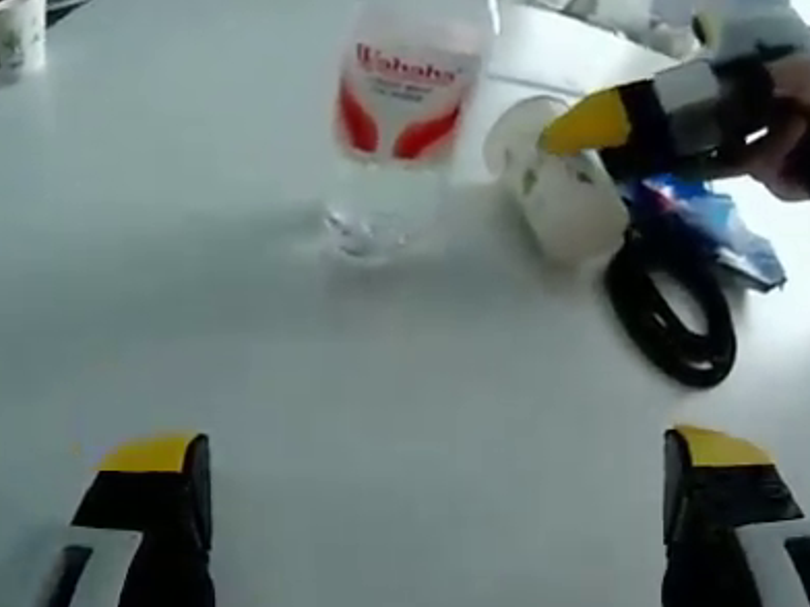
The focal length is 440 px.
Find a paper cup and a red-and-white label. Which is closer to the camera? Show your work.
Paper cup: at (569, 199), depth ≈ 21.7 cm
Red-and-white label: at (403, 96), depth ≈ 14.8 cm
Comparison: 14.8 < 21.7
Answer: red-and-white label
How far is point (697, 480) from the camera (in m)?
0.073
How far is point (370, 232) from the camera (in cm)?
19.9
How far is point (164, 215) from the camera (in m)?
0.202
